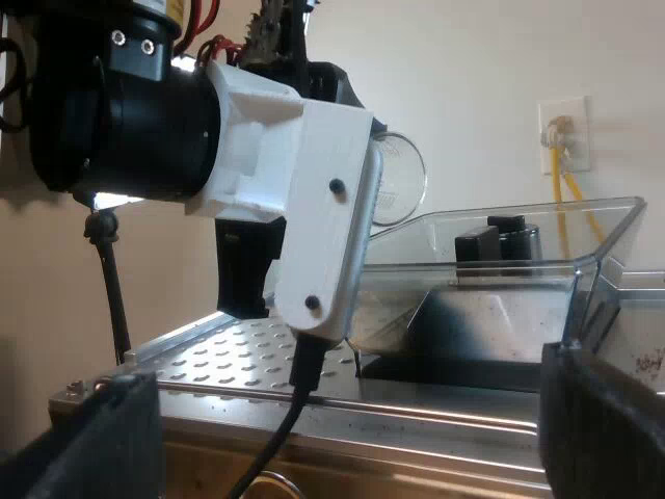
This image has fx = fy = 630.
How far away does the espresso machine at (229, 359) sit from the point where this was shot? Report lengths in cm.
From the look of it, the espresso machine at (229, 359) is 37.1 cm from the camera.
Tell me how far into the scene the surface at (100, 325) sits, measured from the camera. Report lengths in cm.
The distance from the camera to the surface at (100, 325) is 166.3 cm.
Which of the surface at (426, 93) or the surface at (398, 306) is the shorter distance from the camera?
The nearer to the camera, of the surface at (426, 93) and the surface at (398, 306), is the surface at (398, 306).
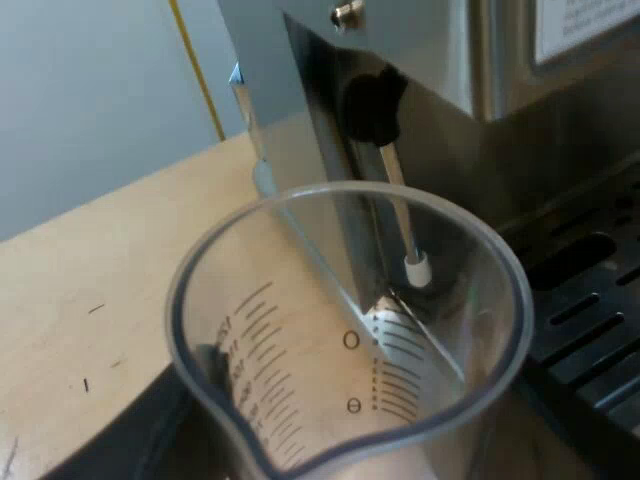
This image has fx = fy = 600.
How far away does the espresso machine at (439, 60) sit from the point where this was shot? Report lengths in cm.
From the look of it, the espresso machine at (439, 60) is 14.7 cm from the camera.
Tell me how far into the scene the surface at (504, 106) sits, measured from the camera. Report lengths in cm.
The distance from the camera to the surface at (504, 106) is 14.0 cm.
Which of the surface at (1, 211) or the slotted grate at (590, 330) is the shorter distance from the camera?
The nearer to the camera, of the surface at (1, 211) and the slotted grate at (590, 330), is the slotted grate at (590, 330).
